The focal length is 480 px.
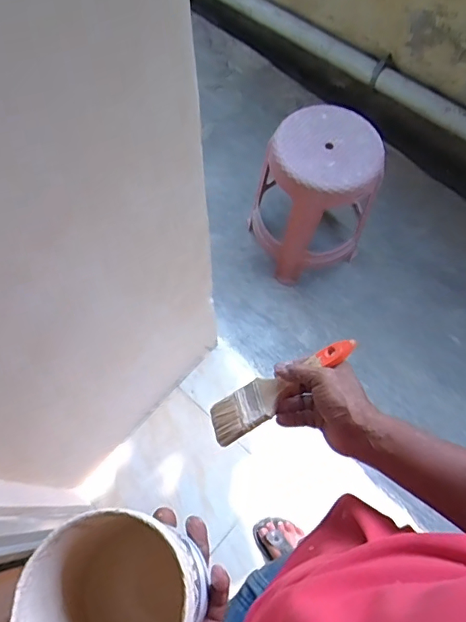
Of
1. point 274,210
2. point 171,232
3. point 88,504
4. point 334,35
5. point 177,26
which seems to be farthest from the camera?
point 334,35

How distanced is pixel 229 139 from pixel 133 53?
1.449 metres

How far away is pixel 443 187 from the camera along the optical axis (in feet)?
6.170

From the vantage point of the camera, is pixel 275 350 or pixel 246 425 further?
pixel 275 350

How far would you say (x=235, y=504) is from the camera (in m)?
1.358

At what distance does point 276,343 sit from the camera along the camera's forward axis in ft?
5.165

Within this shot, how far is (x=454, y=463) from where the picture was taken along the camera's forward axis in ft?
1.528

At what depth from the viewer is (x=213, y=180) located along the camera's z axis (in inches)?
74.59

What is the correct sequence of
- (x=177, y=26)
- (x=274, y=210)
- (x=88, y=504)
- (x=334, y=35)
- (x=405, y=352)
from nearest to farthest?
(x=177, y=26) → (x=88, y=504) → (x=405, y=352) → (x=274, y=210) → (x=334, y=35)

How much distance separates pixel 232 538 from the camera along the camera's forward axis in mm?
1324

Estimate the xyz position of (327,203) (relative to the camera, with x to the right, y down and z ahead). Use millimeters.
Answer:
(247, -281, 1267)

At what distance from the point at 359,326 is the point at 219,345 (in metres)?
0.456

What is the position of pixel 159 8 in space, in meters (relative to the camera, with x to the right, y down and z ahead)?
(-0.080, -0.330, 0.528)

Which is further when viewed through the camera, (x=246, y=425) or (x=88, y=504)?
(x=88, y=504)

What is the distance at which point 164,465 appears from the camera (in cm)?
137.9

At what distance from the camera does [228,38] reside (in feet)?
6.903

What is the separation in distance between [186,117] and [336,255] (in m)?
1.079

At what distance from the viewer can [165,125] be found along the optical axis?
640 mm

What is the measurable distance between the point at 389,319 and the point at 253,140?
89.6cm

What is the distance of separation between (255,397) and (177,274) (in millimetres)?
440

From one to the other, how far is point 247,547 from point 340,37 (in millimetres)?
1891

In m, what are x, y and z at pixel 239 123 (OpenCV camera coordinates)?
(0.026, -0.764, 1.973)

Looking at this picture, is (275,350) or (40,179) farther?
(275,350)
